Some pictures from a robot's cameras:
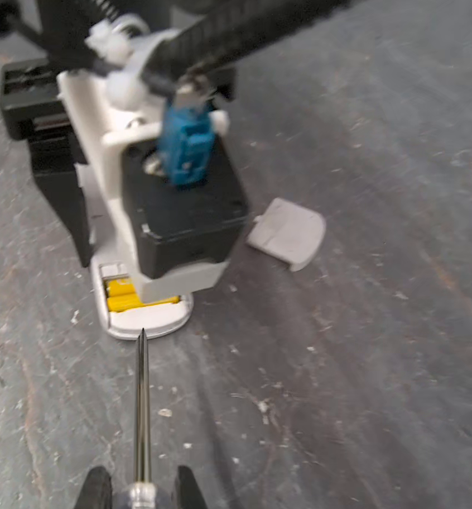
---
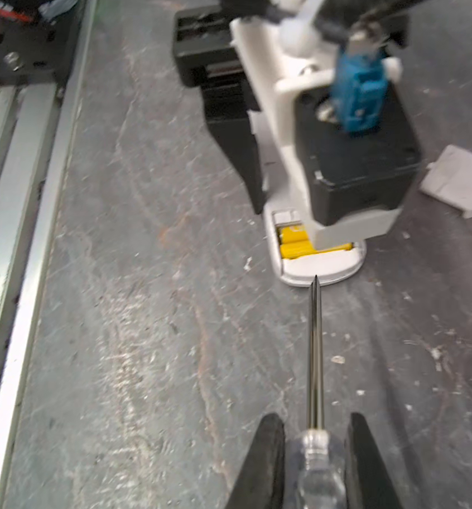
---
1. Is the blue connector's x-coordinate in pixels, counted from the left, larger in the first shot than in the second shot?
No.
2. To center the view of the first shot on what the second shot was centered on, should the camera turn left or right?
Left.
